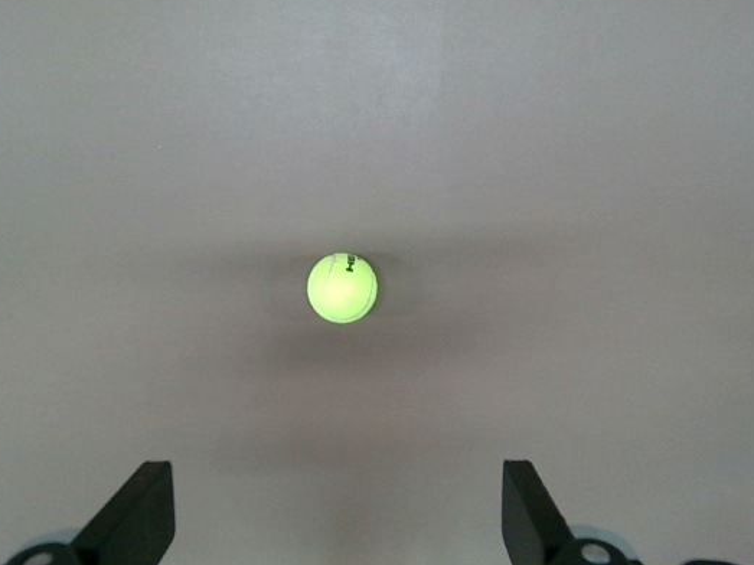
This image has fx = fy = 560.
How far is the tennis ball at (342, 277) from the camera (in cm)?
50.5
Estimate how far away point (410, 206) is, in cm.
55.0
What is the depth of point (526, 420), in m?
0.60
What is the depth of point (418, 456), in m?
0.61
